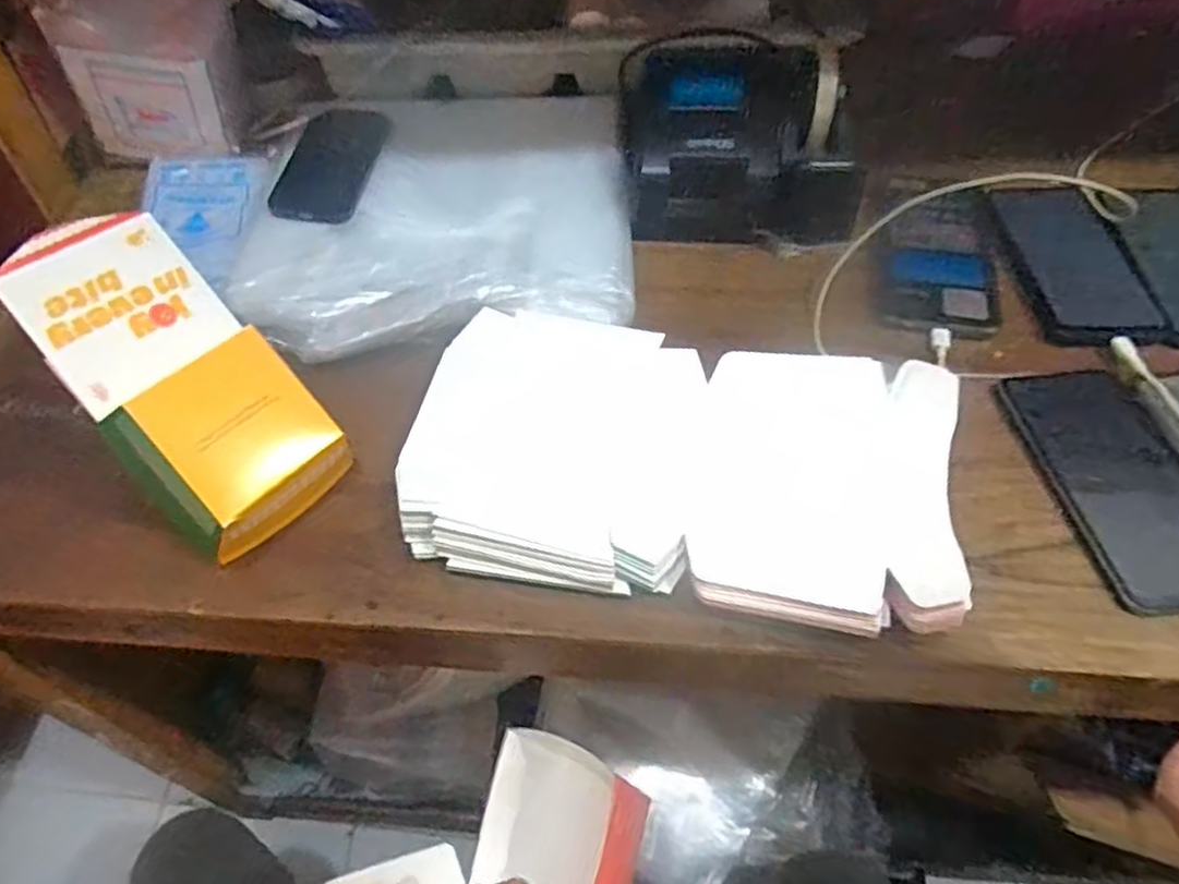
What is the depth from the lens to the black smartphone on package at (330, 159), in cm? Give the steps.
Opposite edges: (358, 108), (305, 223)
True size parallel to the image plane: about 11.3 cm
Apparent size = sqrt((358 - 305)^2 + (223 - 108)^2) = 127 px
Focal length: about 750 px
Depth = focal length * true size / apparent size = 750 * 11.3 / 127 = 66.7 cm
